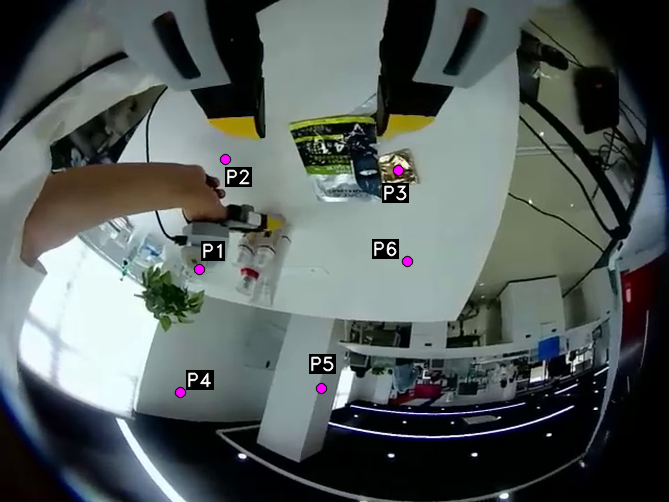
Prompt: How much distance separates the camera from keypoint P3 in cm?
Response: The distance from the camera to keypoint P3 is 30.1 centimetres.

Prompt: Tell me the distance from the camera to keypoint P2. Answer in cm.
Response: The photo places keypoint P2 at a depth of 35.1 centimetres.

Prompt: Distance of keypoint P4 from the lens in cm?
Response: Along the camera's viewing axis, keypoint P4 is 181.2 centimetres out.

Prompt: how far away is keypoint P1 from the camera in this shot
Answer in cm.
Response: From the look of it, keypoint P1 is 27.9 centimetres from the camera.

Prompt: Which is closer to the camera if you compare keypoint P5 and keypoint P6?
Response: When keypoint P5 and keypoint P6 are compared by distance to the camera, the closer is keypoint P6.

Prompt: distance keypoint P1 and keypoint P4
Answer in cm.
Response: As the crow flies, keypoint P1 to keypoint P4 is 294.0 centimetres.

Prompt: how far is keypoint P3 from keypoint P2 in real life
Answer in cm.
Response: In the real scene, keypoint P2 and keypoint P3 are separated by 29.4 centimetres, point to point.

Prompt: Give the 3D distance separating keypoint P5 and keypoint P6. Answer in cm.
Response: Measured point to point, keypoint P5 and keypoint P6 are 259.5 centimetres apart.

